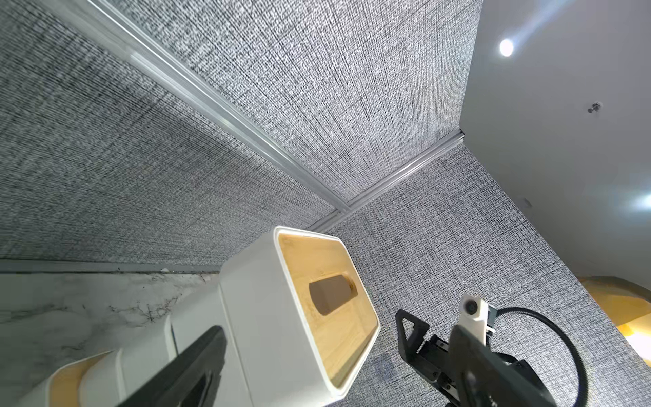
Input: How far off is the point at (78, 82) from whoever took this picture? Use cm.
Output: 27.7 cm
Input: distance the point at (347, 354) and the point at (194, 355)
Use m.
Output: 0.148 m
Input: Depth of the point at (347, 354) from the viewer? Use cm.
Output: 19.2 cm
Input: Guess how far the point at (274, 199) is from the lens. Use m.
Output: 0.666 m
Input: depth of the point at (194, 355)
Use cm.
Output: 7.5 cm
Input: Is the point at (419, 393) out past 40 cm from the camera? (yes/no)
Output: yes
